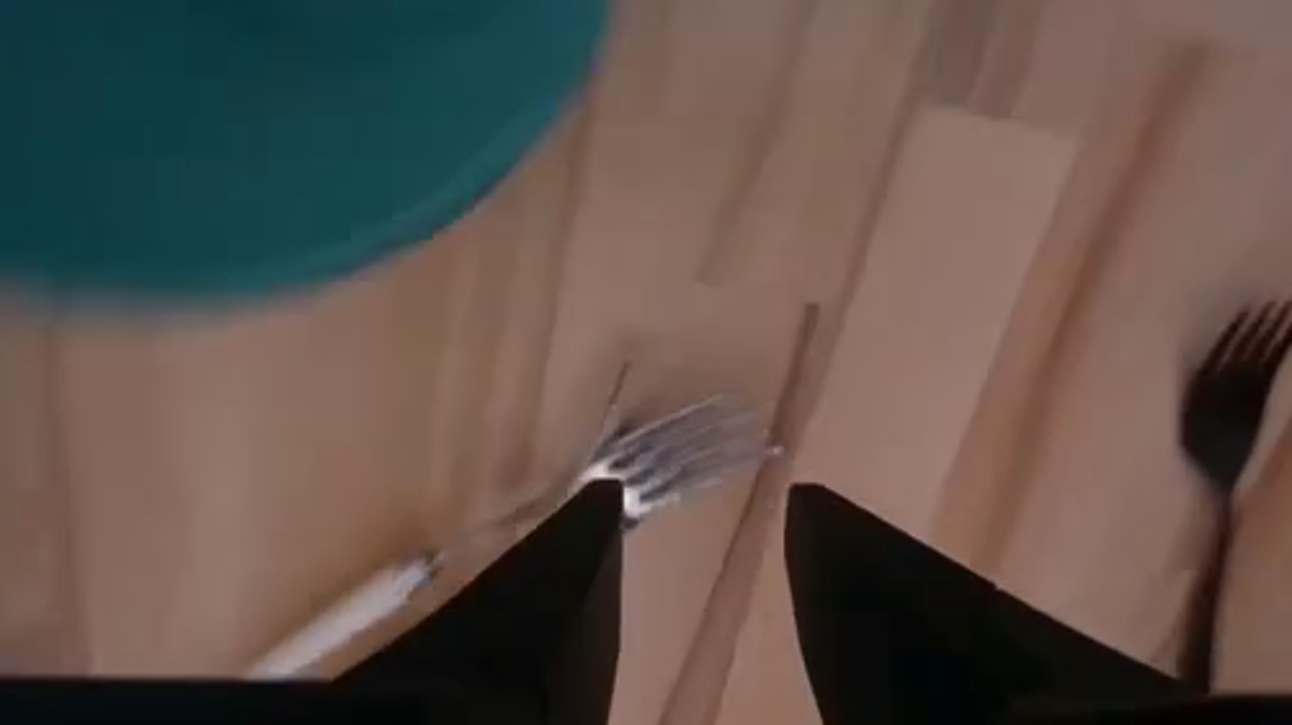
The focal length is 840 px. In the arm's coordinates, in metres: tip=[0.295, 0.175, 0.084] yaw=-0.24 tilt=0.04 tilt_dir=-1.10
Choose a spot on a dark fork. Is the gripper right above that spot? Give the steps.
Dark fork: pixel (1226, 396)
Going straight down, the gripper lands at: (677, 308)
Gap right in the picture ≈ 0.149 m
Gap up in the picture ≈ -0.028 m
Picture right, in the arm's axes = (cos(yaw), sin(yaw)) = (cos(-0.24), sin(-0.24)) = (0.971, -0.238)
Picture up, in the arm's axes = (-sin(yaw), cos(yaw)) = (0.238, 0.971)
Move = gap right · picture right + gap up · picture up = 0.149 · (0.971, -0.238) + (-0.028) · (0.238, 0.971) = (0.138, -0.063) m
Goal = tip + move = (0.295, 0.175) + (0.138, -0.063) = (0.433, 0.112) m
Length of the move = √(0.138² + (-0.063)²) = 0.152 m
Lined up (within 0.02 m)? 0.152 ≥ 0.02, so no
